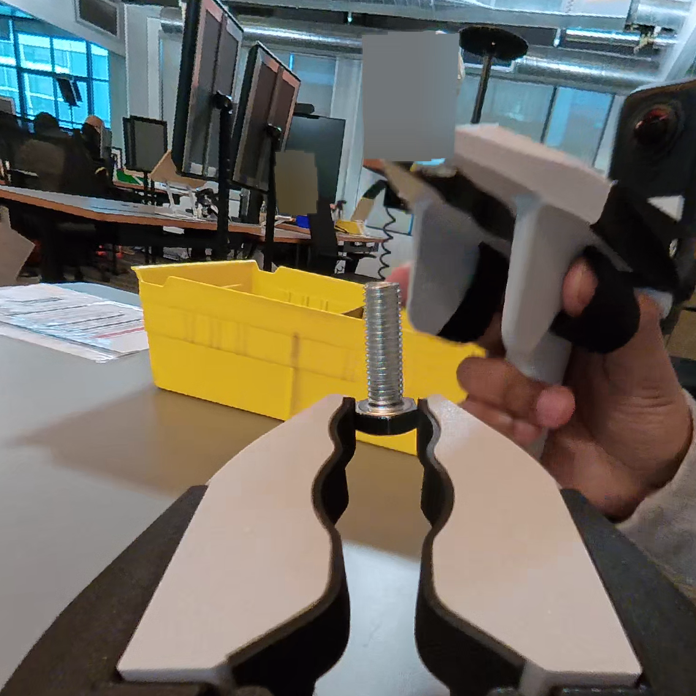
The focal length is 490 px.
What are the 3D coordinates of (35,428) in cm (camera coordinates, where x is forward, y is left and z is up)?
(36.0, 21.7, -6.2)

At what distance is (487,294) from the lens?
0.711ft

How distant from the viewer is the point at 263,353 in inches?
16.18

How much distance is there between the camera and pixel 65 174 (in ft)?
11.978

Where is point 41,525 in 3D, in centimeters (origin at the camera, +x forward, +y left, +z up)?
(25.7, 15.8, -9.6)

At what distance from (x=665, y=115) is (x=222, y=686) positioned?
278 mm

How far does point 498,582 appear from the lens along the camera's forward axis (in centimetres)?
6.8

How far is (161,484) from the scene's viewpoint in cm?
30.9

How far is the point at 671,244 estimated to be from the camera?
0.171m

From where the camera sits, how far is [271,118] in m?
1.517

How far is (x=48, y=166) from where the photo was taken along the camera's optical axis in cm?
351.3

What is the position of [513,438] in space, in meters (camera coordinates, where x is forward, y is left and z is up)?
(0.199, -0.071, -0.040)

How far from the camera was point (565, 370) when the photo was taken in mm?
213
